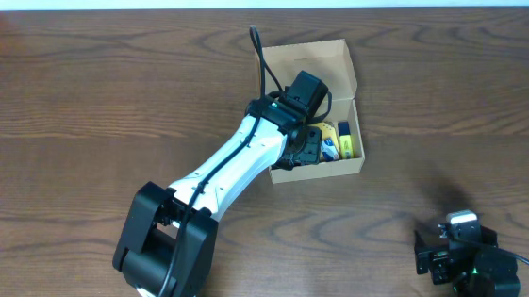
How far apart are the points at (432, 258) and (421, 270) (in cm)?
5.7
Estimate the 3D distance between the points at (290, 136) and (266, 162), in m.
0.056
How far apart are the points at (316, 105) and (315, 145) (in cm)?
10.7
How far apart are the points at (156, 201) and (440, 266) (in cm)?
49.1
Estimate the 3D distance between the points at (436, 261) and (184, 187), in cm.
44.9
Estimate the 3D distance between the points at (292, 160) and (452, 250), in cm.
31.4
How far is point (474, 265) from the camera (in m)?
0.611
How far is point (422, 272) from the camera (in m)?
0.769
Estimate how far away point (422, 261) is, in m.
0.745
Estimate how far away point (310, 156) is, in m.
0.774
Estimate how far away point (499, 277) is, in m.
0.584
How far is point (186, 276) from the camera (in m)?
0.456
